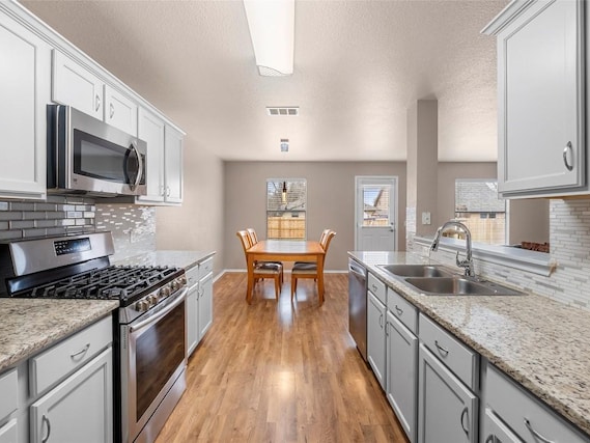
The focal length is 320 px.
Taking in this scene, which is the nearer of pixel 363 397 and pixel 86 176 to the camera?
pixel 86 176

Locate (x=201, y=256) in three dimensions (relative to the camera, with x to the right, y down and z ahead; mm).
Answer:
(-862, 324, 2901)

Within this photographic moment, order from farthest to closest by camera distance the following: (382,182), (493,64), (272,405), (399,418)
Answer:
(382,182) > (493,64) > (272,405) > (399,418)

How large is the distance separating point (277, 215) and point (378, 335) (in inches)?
187

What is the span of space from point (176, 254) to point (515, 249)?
2725 mm

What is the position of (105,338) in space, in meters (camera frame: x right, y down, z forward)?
(-0.82, 0.50, 1.35)

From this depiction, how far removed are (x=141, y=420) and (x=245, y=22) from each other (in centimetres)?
220

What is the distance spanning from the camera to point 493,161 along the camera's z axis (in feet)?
21.8

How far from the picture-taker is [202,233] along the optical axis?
204 inches

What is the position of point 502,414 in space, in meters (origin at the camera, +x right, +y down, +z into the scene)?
(0.57, 0.53, 0.88)

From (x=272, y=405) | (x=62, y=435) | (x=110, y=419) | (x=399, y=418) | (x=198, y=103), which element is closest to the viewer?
(x=62, y=435)

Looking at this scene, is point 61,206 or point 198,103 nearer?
point 61,206

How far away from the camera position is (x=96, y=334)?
1287 mm

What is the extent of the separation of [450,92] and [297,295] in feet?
10.7

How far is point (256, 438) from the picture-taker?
1.75m

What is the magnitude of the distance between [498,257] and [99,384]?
2051 millimetres

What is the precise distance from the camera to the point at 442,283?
6.66ft

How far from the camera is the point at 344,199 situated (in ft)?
22.0

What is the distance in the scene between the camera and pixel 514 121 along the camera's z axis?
1283 mm

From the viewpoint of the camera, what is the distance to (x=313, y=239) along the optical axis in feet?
22.1

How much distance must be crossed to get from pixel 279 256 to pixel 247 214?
111 inches

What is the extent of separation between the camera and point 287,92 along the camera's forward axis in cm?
289

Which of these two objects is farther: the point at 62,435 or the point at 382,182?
the point at 382,182
